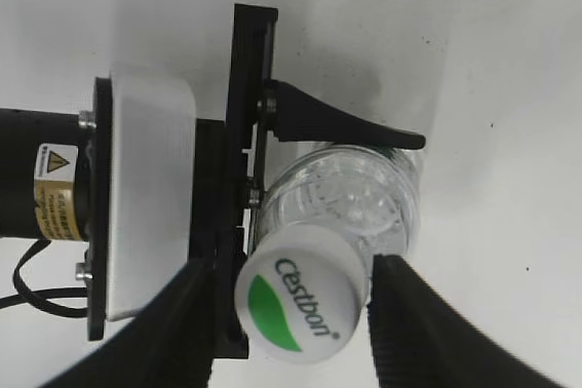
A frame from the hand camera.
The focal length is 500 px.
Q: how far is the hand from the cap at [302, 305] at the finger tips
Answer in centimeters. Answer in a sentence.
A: The Euclidean distance from the gripper fingertips to the cap at [302, 305] is 0.6 centimeters.
